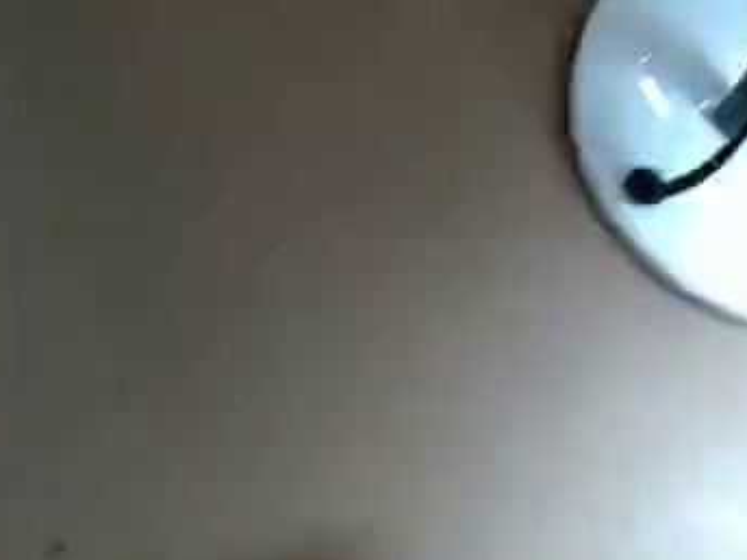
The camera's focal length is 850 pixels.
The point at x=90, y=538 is 0 centimeters above the tabletop.
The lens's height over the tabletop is 24 centimeters.
